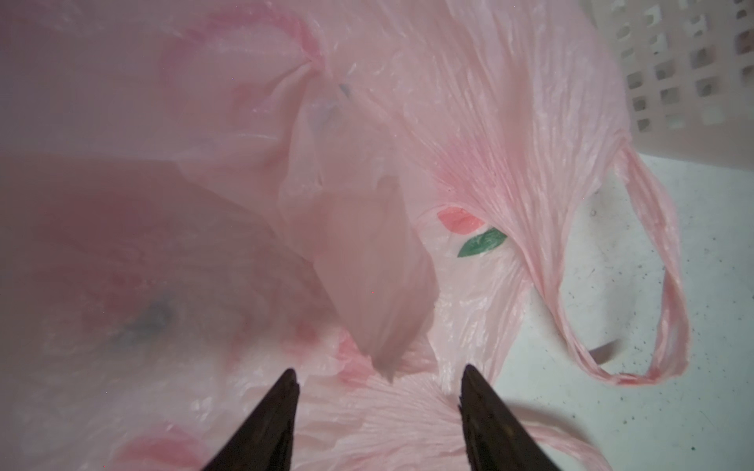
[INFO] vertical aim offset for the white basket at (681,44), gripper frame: 10.2 cm up.
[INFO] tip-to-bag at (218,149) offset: 6.8 cm to the left, 6.5 cm up, 5.5 cm forward.
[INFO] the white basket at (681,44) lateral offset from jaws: 11.7 cm to the right.
